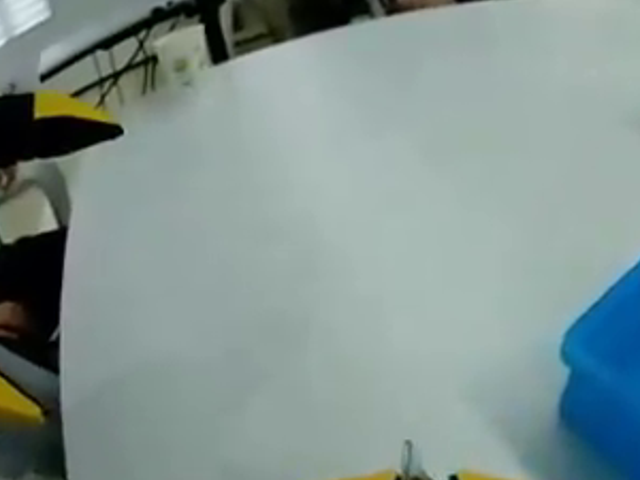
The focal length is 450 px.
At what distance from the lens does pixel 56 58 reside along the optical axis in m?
0.546

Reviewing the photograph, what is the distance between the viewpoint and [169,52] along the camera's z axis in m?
0.513

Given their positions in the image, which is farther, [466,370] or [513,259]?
[513,259]

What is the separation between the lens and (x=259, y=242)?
0.973 feet

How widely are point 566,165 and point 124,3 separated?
2.071 feet

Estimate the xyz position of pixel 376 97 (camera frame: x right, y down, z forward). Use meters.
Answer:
(0.052, -0.143, 0.434)

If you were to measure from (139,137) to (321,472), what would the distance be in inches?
17.11

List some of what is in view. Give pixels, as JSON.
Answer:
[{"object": "tweezers", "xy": [410, 470]}]

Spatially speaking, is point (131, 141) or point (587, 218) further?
point (131, 141)

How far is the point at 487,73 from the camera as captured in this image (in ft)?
1.455

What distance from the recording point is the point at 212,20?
76.0 centimetres

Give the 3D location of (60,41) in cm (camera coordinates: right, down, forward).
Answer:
(-41.0, -29.3, 55.8)

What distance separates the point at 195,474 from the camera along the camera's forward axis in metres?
0.183

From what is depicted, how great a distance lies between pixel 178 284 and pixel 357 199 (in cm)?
13.3

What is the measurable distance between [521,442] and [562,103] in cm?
33.4

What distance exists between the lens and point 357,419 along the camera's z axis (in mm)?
189

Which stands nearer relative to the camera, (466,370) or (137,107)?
(466,370)

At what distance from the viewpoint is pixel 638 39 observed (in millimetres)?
501
